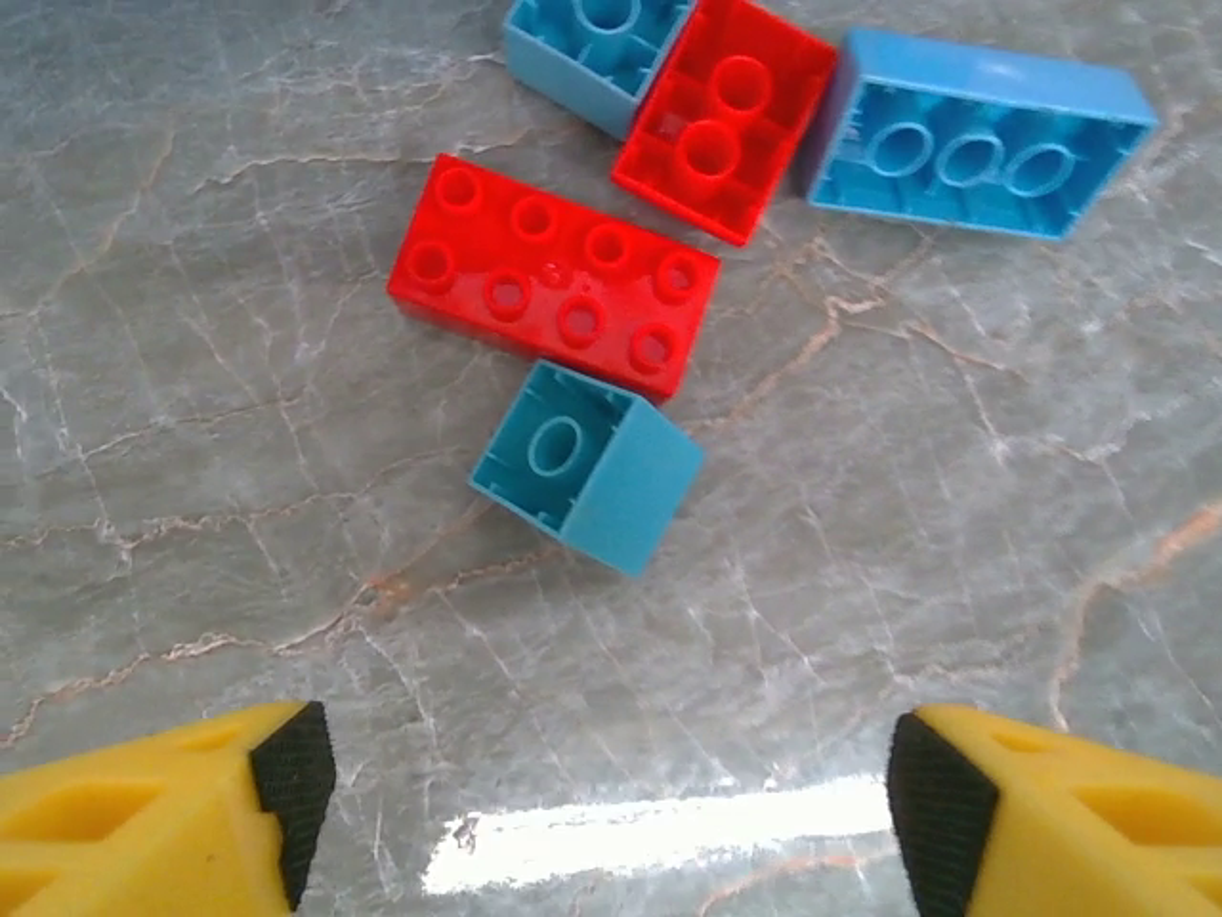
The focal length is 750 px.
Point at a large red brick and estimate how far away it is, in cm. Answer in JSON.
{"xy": [554, 276], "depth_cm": 15.5}
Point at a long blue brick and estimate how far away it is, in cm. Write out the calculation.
Position in the image: (982, 134)
Edge pixels: (819, 114), (1121, 162)
Span in the image = sqrt((1121 - 819)^2 + (162 - 114)^2) = 306 px
Physical span ≈ 6.4 cm
Depth = focal length * physical span / span in the image = 750 * 6.4 / 306 = 15.7 cm
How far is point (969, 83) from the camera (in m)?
0.15
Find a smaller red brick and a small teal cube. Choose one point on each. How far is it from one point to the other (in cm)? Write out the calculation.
Smaller red brick: at (726, 121), depth ≈ 15.8 cm
Small teal cube: at (585, 469), depth ≈ 15.1 cm
Gap in the image plane ≈ 7.9 cm
Depth gap = 15.8 - 15.1 = 0.7 cm
Distance = sqrt(gap in the image plane^2 + depth gap^2) = sqrt(7.9^2 + 0.7^2) = 7.9 cm
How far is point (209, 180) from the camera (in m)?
0.17
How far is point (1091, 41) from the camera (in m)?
0.19
